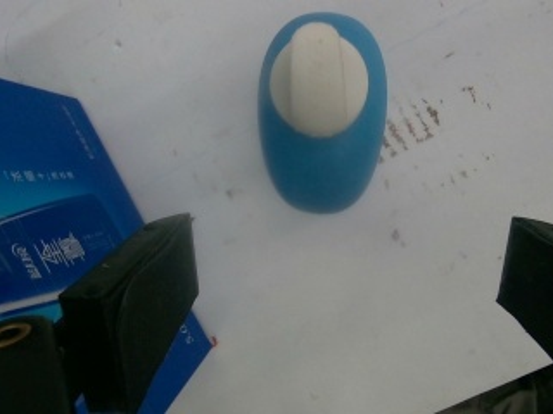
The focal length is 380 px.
Operator: The white cap near (320, 78) is how far from the camera?
A. 5.9cm B. 11.9cm
Robot: B
Operator: Which is farther away in this picture, the spot at (351, 57) or the bottle near (324, 164)?
A. the bottle near (324, 164) B. the spot at (351, 57)
Robot: A
Operator: between the spot at (280, 340) and the spot at (11, 288) which is further from camera
A. the spot at (280, 340) B. the spot at (11, 288)
Robot: A
Operator: how far between the bottle near (324, 164) and the white cap near (320, 78)
A. 6.7cm B. 3.4cm C. 26.5cm D. 13.4cm
Robot: B
Operator: Estimate how far the spot at (182, 340) lies from the spot at (415, 49) in the physical scene.
A. 51.9cm B. 90.3cm C. 29.8cm
Robot: C
Operator: Is distance camera to the spot at (182, 340) smaller than 74cm?
A. No B. Yes
Robot: B
Operator: What is the depth value of the spot at (315, 249)?
A. 272.0cm B. 133.2cm C. 65.2cm D. 32.0cm
Robot: D
Operator: dist the spot at (351, 57) to the spot at (280, 340)?
A. 27.3cm B. 12.7cm C. 5.9cm D. 2.8cm
Robot: A
